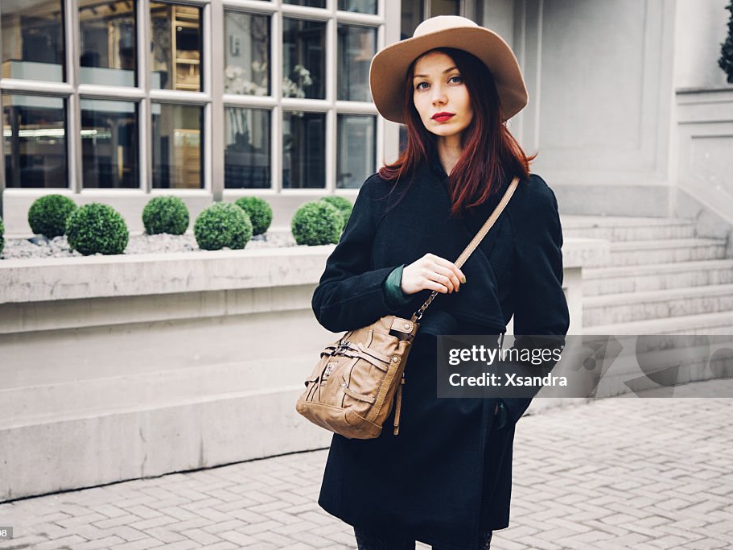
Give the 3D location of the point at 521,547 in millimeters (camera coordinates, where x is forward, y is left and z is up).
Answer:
(4294, -746, -1311)

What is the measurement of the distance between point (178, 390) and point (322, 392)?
3.14 metres

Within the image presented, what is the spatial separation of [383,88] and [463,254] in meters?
0.62

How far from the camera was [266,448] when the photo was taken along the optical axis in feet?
18.6

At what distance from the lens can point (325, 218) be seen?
6474 mm

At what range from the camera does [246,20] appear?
7.97 meters

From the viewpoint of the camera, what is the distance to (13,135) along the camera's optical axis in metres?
6.69

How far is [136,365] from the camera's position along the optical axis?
5.24 metres

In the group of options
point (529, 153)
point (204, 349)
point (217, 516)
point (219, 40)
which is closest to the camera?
point (217, 516)

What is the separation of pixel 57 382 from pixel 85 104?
2.90 metres

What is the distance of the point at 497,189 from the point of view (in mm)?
2524

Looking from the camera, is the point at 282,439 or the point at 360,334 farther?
the point at 282,439

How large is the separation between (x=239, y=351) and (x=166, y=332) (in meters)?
0.52

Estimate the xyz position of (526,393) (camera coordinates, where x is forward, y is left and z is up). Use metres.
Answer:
(2.59, -0.46, -0.34)

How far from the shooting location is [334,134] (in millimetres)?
8528

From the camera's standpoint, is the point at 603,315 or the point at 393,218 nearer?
the point at 393,218

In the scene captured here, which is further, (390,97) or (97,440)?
(97,440)

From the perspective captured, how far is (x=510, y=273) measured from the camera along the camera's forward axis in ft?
8.40

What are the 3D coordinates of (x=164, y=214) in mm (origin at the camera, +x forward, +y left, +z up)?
(6729, 1528, 457)

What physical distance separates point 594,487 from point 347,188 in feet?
14.4

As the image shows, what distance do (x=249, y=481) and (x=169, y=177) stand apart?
3.29m

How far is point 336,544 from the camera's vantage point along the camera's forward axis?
4.28 metres

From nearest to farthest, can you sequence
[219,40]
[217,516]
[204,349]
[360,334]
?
[360,334] → [217,516] → [204,349] → [219,40]
